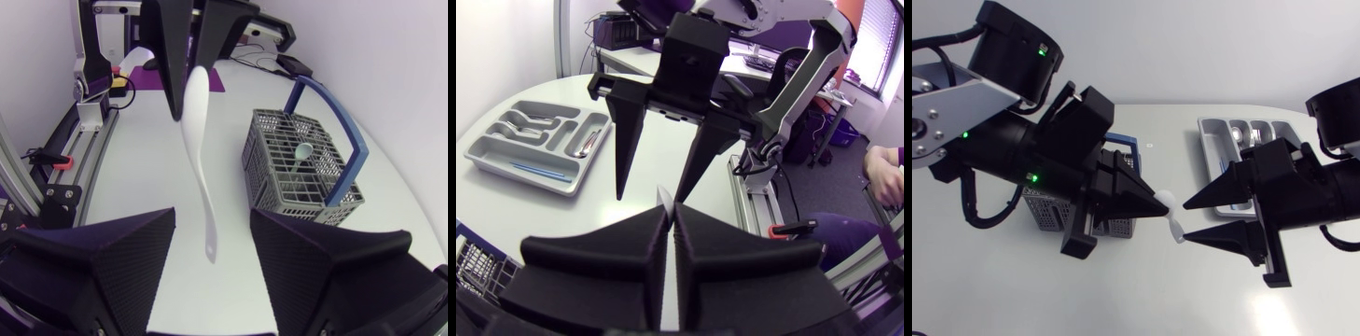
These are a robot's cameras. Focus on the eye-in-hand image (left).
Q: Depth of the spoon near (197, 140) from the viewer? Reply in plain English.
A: The camera is 0.099 m from the spoon near (197, 140).
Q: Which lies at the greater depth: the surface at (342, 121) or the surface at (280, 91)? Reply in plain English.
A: The surface at (280, 91) is farther.
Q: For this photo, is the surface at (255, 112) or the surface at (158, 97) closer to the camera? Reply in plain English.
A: the surface at (255, 112)
